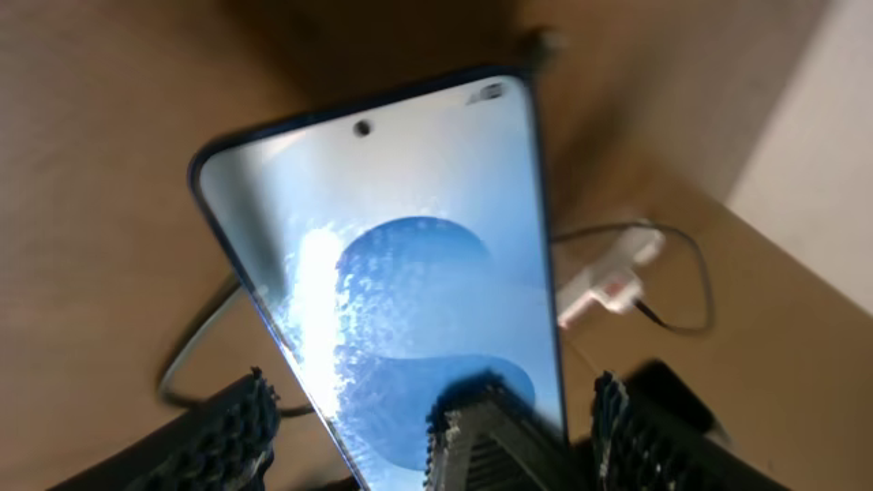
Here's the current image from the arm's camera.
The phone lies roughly 4.6 cm from the fingertips.
